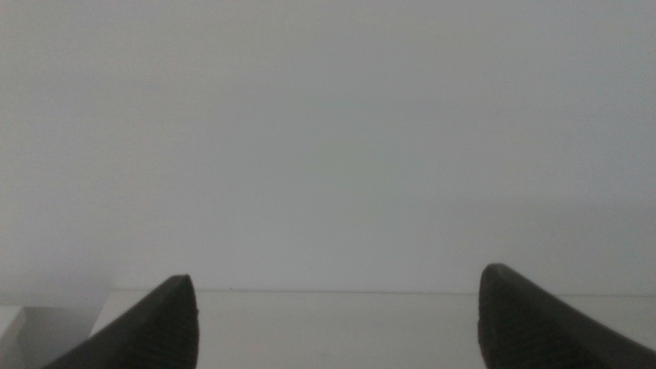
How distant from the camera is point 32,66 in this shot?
21.33 inches

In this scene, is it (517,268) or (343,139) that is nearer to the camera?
(343,139)

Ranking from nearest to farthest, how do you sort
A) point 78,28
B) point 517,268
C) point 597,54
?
point 78,28 < point 597,54 < point 517,268

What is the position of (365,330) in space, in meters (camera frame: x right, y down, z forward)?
(0.053, 0.203, 0.646)

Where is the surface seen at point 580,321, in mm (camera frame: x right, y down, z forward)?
(47, 26, 87)

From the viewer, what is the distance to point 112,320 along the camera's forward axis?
24.52 inches

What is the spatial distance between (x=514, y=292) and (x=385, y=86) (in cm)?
51.0

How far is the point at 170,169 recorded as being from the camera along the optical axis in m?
0.606

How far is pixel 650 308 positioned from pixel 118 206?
0.815 metres

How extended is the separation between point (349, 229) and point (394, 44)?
0.259 m

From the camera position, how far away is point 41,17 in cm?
52.2

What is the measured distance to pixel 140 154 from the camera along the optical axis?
1.950 feet

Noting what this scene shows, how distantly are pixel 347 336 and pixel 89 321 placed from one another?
381mm

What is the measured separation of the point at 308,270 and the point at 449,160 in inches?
10.15

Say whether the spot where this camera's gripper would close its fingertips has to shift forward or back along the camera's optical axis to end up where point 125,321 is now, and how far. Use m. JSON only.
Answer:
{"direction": "back", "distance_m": 0.027}

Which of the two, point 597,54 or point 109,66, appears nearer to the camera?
point 109,66

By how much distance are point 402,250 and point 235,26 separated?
38.5 cm

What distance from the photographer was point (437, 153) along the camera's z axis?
628 mm

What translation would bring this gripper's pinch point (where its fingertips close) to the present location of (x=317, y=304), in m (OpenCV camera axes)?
(-0.019, 0.147, 0.565)

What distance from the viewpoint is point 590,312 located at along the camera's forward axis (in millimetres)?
722

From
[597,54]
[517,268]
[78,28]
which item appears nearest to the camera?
[78,28]

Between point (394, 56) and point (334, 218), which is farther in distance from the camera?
point (334, 218)

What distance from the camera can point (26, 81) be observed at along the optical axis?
0.548 metres

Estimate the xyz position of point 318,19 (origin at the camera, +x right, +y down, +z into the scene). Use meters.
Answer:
(-0.011, -0.194, 0.549)

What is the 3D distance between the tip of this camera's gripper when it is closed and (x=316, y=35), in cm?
48.4

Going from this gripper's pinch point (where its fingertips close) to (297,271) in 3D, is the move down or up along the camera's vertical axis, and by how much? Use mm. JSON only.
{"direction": "down", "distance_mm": 97}

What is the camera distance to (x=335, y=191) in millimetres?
638
